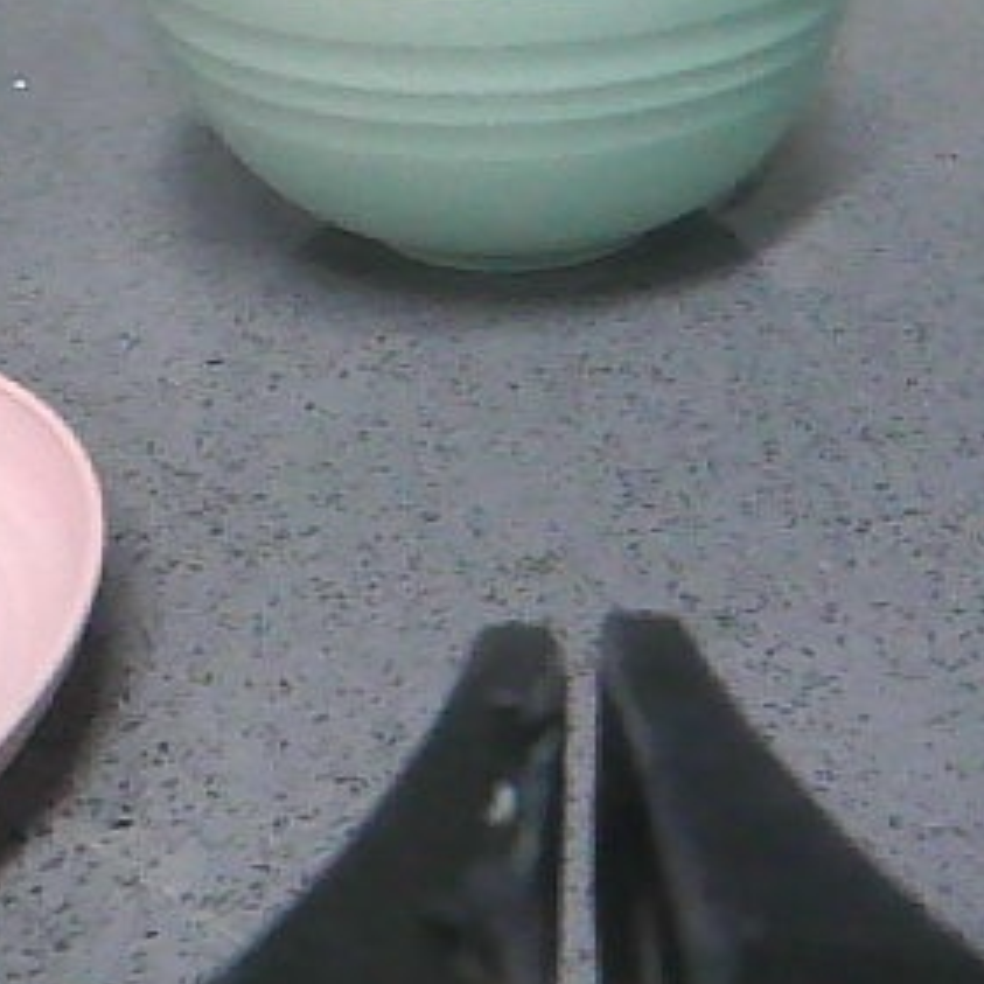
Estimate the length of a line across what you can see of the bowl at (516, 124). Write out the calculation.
Physical span ≈ 15.9 cm
Edge pixels: (159, 26), (835, 26)
Span in the image = 835 − 159 = 676 px
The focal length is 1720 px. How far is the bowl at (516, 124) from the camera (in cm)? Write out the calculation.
Depth = focal length × physical span / span in the image = 1720 × 15.9 / 676 = 40.5 cm
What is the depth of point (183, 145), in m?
0.550
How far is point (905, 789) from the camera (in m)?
0.298
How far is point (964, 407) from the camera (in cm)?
40.5
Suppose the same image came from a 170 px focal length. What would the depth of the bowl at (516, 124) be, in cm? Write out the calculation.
Depth = focal length × physical span / span in the image = 170 × 15.9 / 676 = 4.0 cm
